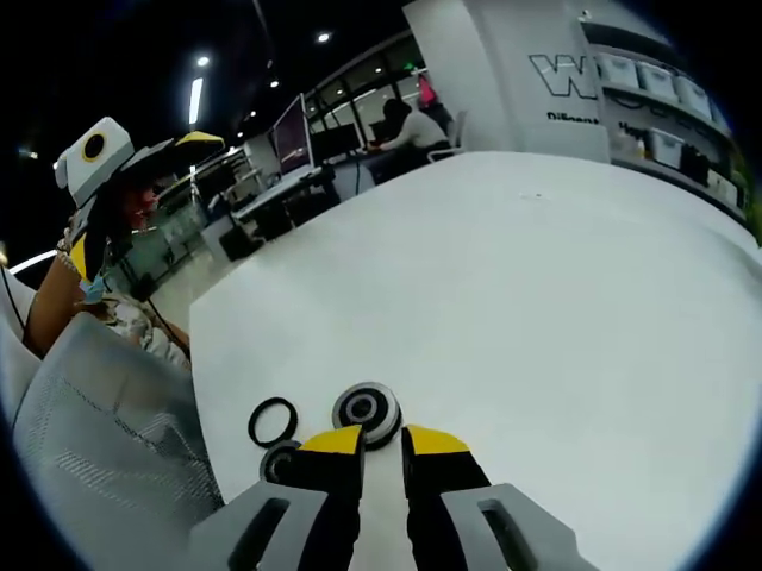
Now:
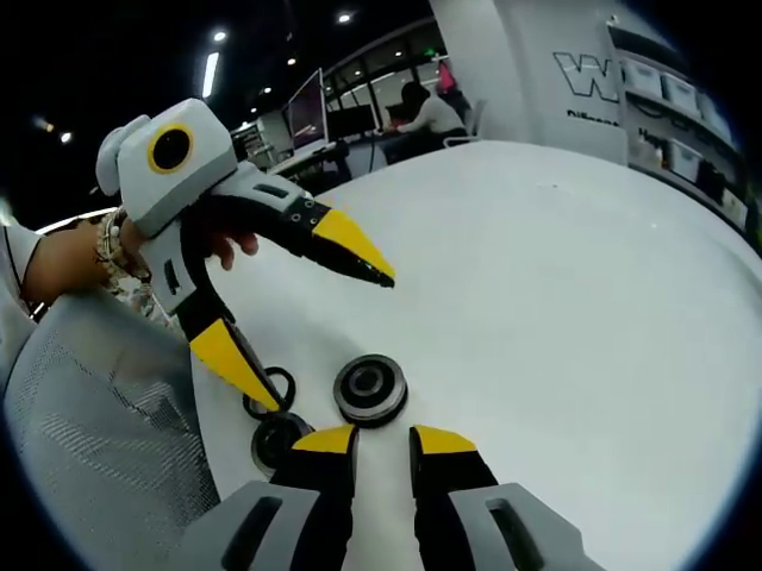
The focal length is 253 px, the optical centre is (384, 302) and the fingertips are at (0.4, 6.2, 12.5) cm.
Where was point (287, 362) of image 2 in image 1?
[287, 391]
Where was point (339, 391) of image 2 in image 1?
[338, 418]
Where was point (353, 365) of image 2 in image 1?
[349, 394]
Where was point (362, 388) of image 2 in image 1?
[358, 414]
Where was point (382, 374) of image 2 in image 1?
[376, 400]
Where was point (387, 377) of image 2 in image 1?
[381, 403]
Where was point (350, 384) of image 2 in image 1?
[347, 411]
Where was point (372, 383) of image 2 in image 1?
[367, 410]
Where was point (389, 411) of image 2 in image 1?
[384, 434]
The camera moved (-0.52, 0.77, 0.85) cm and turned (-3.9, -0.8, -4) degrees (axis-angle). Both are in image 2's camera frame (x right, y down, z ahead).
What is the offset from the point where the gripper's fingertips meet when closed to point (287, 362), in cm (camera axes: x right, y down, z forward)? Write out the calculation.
Match in image 1: (287, 391)
Lens distortion: small
Without the rotation = (287, 391) rotated by (3.9, 0.8, 4) degrees = (288, 365)
Disparity in y = 365 - 362 = 3 px, too small to triangulate
Estimated depth ≈ 18.6 cm
Right of the camera ≈ -7.7 cm
Down from the camera ≈ 4.7 cm
Offset = (right, down, depth) - fingertips = (-7.7, 4.7, 18.6) - (0.4, 6.2, 12.5) = (-8.1, -1.5, 6.1) cm
Between the fingers? no
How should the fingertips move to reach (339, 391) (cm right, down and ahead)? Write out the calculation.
Match in image 1: (338, 418)
Lens distortion: small
Without the rotation = (338, 418) rotated by (3.9, 0.8, 4) degrees = (336, 394)
Disparity in x = 336 - 339 = -3 px, too small to triangulate
Estimated depth ≈ 13.5 cm
Right of the camera ≈ -2.5 cm
Down from the camera ≈ 5.0 cm
Offset = (right, down, depth) - fingertips = (-2.5, 5.0, 13.5) - (0.4, 6.2, 12.5) = (-2.9, -1.2, 1.0) cm
Between the fingers? maybe
